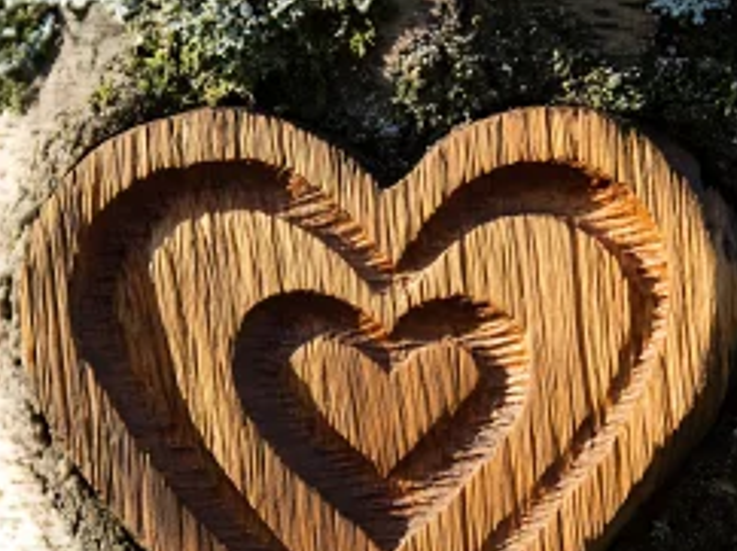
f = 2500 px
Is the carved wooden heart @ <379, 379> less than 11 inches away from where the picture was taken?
no
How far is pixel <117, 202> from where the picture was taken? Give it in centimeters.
56 centimeters
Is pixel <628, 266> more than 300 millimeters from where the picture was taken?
yes
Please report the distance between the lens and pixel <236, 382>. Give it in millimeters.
558 millimeters
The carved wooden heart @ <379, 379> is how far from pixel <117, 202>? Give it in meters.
0.07 meters
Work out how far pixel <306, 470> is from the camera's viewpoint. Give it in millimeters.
560 millimeters
